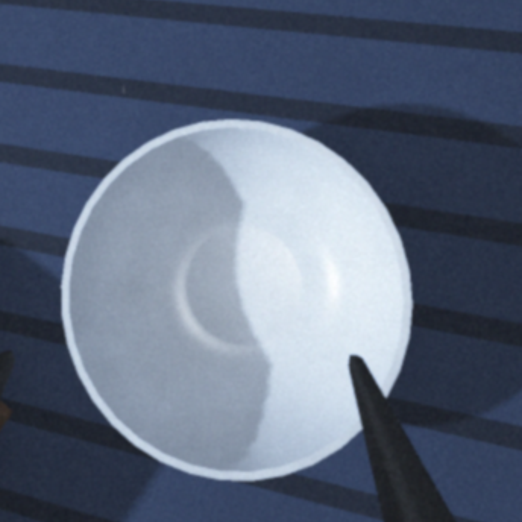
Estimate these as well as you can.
Relative to the end effector, the bowl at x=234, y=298 falls on the right.
Relative to the end effector, the spot at x=6, y=255 falls on the left.
Relative to the end effector, the spot at x=140, y=471 falls on the left.
Relative to the end effector, the spot at x=41, y=507 falls on the left.
The approach-axis offset between the TCP and the bowl is 100 millimetres.
